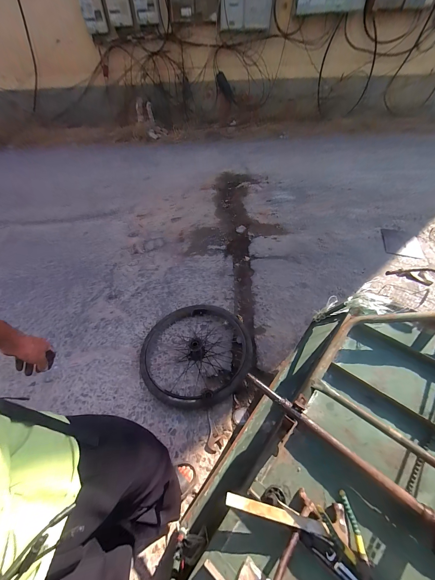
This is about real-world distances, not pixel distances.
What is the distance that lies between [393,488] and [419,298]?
152.4cm

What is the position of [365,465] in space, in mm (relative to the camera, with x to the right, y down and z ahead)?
(360, 429, 565)

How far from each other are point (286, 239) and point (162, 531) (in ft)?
6.917

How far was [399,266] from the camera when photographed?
1858 mm

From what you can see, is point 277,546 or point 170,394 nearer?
point 277,546

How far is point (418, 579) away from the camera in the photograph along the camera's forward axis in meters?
0.564

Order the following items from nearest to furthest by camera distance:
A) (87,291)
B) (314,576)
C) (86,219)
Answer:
1. (314,576)
2. (87,291)
3. (86,219)

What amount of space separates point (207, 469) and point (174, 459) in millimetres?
153

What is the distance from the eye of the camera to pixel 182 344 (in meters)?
1.441

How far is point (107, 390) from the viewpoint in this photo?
129.3 centimetres

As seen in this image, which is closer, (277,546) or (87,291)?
(277,546)

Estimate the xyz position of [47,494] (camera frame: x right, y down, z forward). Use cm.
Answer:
(-27.3, 32.8, 37.1)

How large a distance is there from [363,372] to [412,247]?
1858 mm

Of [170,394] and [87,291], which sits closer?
[170,394]

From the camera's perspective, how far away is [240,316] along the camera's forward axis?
1.620m

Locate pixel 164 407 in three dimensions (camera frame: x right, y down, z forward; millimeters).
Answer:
(-275, 613, 1202)

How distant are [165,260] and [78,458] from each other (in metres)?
1.657

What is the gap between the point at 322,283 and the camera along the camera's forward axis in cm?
177.8

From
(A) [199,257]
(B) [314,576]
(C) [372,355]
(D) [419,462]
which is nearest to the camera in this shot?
(B) [314,576]

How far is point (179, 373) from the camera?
4.365 ft

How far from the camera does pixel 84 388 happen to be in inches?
51.27

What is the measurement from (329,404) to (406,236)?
220.0 centimetres

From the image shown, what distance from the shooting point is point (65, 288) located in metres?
1.825
